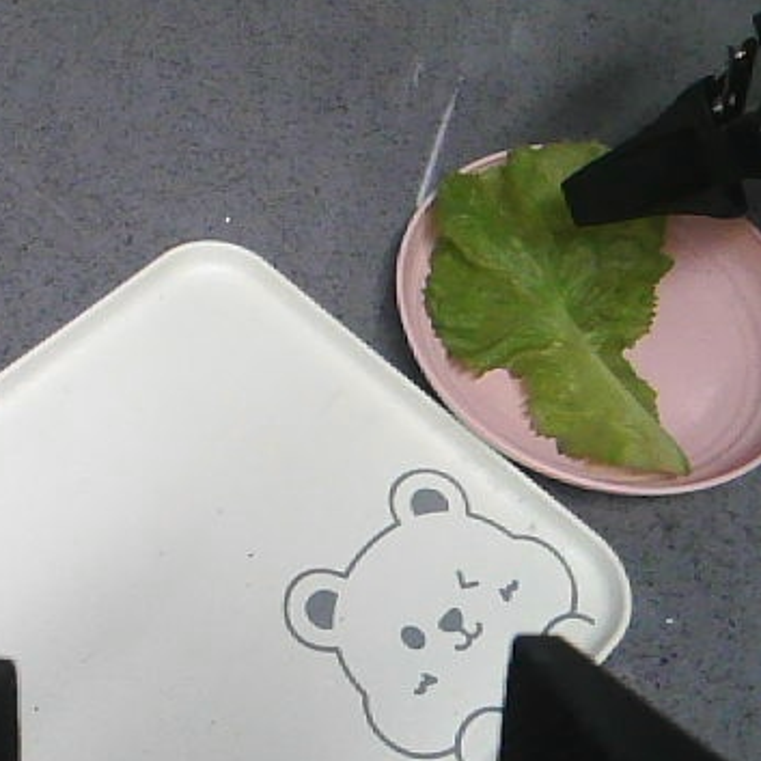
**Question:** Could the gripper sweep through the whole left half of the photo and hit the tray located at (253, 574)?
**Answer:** yes

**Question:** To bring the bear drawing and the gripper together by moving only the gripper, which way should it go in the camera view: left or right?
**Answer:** right

